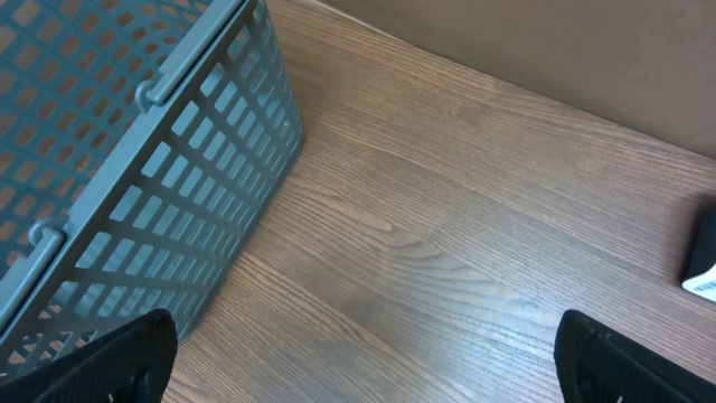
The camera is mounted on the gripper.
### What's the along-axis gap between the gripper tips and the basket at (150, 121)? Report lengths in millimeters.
151 millimeters.

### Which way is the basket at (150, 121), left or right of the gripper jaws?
Left.

